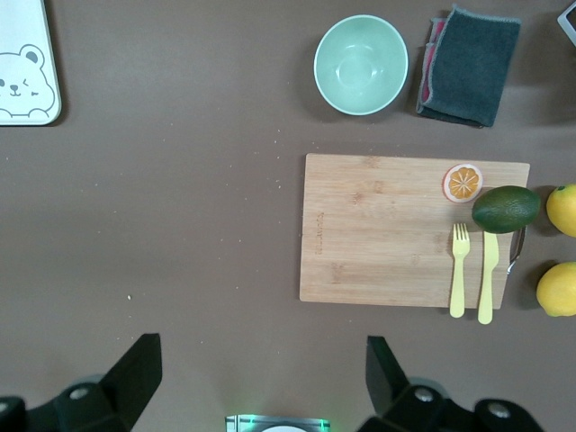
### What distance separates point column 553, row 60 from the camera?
19.0 inches

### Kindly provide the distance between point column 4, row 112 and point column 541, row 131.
31.4 inches

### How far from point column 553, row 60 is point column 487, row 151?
5.7 inches

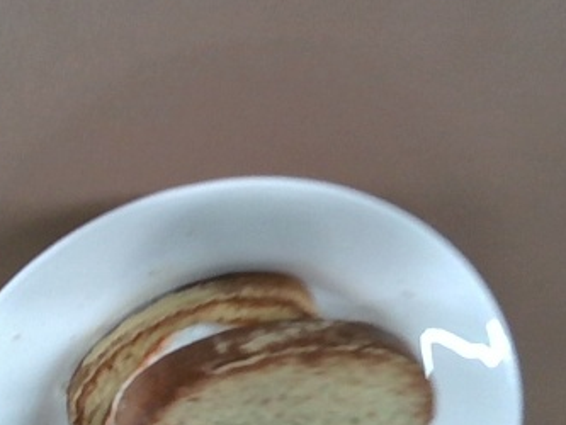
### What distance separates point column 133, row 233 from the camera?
8.1 inches

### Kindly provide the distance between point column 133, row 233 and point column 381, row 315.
3.9 inches

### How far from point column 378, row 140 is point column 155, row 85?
3.4 inches

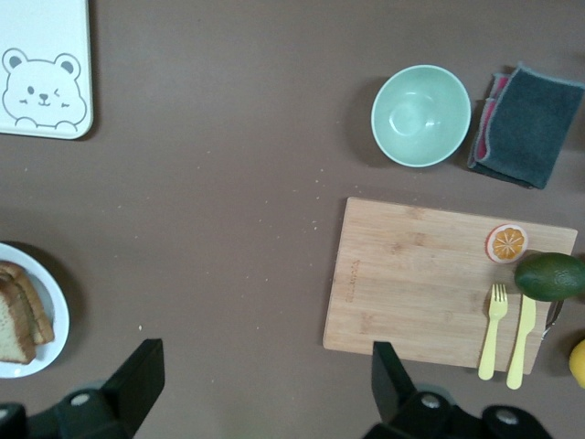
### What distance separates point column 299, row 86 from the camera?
18.6 inches

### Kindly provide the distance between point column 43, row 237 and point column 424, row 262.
22.5 inches

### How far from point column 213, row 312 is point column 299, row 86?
14.1 inches

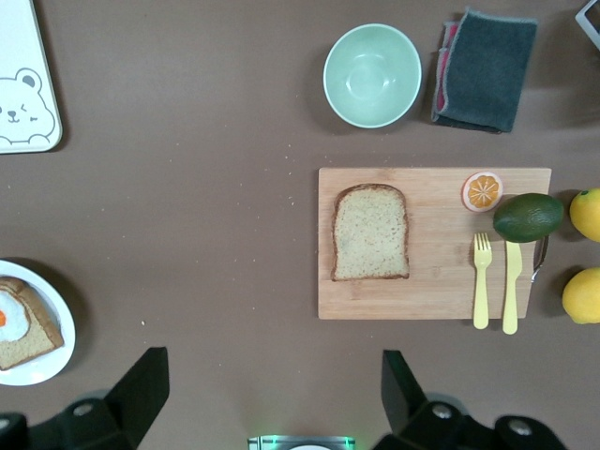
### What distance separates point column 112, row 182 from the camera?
21.2 inches

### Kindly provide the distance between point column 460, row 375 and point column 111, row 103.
27.4 inches

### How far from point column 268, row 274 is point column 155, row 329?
8.6 inches

